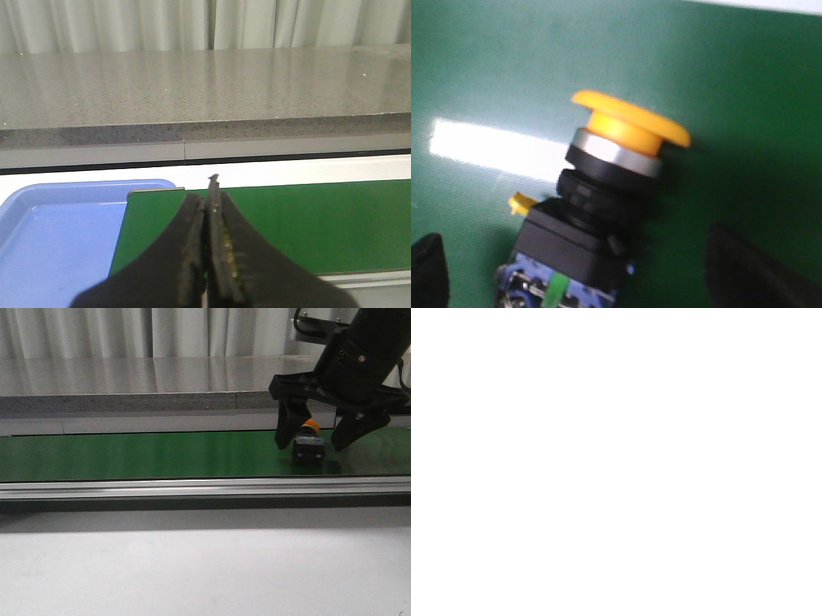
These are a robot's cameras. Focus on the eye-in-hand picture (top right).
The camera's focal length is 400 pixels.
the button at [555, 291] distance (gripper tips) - 0.012 m.
